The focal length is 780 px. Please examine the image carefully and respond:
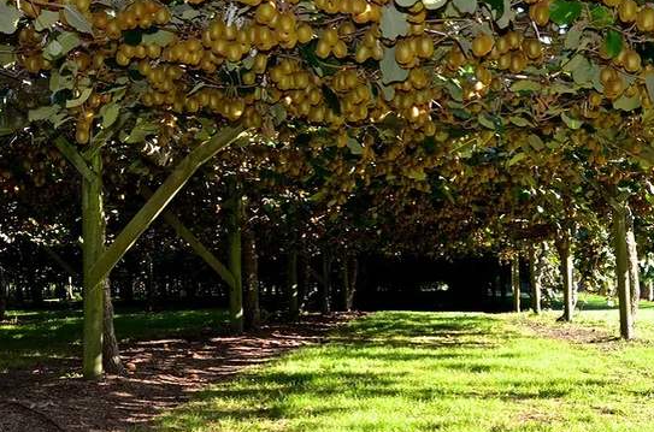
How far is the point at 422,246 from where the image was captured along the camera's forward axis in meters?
23.9

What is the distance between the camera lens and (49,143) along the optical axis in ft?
28.7

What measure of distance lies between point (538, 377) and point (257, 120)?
635 centimetres

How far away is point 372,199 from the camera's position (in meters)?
15.4

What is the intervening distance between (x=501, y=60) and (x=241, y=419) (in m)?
4.61

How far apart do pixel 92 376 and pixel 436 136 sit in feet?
17.2

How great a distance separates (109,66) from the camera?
4431 mm

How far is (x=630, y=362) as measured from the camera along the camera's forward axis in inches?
451

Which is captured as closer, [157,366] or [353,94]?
[353,94]

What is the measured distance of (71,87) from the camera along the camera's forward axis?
4734 millimetres

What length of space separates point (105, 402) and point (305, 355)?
5137 millimetres

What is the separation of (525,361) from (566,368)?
104 cm

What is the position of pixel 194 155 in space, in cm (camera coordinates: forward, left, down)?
(770, 131, -60)

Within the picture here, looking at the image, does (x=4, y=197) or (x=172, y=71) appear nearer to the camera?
(x=172, y=71)

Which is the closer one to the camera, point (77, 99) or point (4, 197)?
point (77, 99)

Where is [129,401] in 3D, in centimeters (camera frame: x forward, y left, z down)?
(829, 208, 195)

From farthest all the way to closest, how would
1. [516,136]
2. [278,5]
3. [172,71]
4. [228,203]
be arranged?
[228,203] > [516,136] > [172,71] > [278,5]

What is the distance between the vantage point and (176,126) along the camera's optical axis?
273 inches

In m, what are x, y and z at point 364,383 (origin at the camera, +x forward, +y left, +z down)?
(9.40, -0.45, 2.01)

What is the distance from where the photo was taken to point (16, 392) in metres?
8.77

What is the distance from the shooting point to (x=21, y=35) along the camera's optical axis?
379 centimetres

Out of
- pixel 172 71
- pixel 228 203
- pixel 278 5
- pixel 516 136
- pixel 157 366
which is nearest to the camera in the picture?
pixel 278 5

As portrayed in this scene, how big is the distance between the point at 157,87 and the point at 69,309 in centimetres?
3259
